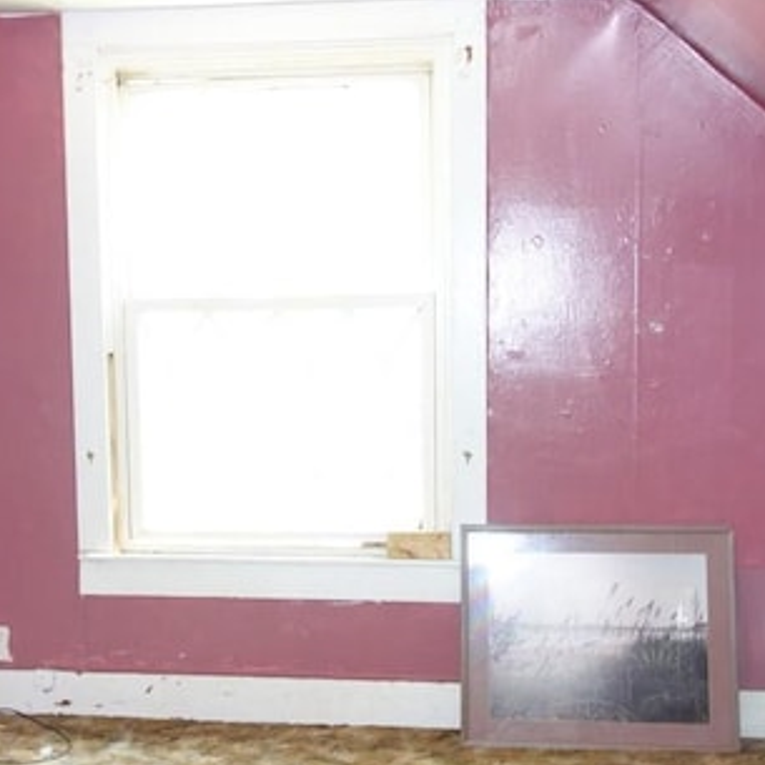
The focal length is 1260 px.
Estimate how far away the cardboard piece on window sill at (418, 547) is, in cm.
362.3
